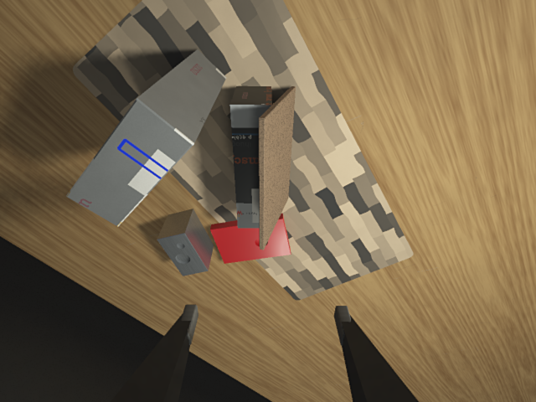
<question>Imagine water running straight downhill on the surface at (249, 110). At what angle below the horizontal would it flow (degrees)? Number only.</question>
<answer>0</answer>
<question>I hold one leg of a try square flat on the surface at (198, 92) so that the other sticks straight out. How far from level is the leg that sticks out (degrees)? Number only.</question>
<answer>0</answer>
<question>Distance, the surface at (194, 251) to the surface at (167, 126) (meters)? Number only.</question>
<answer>0.238</answer>
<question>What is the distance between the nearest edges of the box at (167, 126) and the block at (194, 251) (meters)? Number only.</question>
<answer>0.105</answer>
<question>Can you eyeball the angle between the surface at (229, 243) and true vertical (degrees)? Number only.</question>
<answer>90</answer>
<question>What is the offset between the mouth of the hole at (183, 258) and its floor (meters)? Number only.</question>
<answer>0.004</answer>
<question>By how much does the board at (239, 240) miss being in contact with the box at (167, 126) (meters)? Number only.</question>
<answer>0.134</answer>
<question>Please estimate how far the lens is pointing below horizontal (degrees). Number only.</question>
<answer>54</answer>
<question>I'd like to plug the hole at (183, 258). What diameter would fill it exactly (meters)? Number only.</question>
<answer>0.019</answer>
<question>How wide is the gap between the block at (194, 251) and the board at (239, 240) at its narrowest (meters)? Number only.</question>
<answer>0.009</answer>
